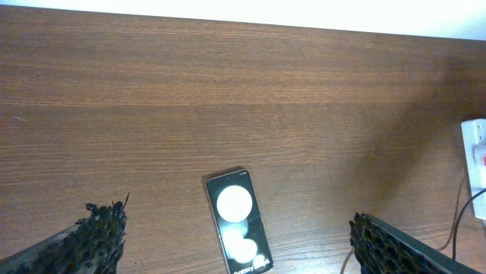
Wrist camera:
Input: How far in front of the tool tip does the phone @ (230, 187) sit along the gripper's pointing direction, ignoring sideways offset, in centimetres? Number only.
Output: 24.6
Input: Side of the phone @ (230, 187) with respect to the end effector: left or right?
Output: left
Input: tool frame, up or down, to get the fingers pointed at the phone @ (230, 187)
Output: down
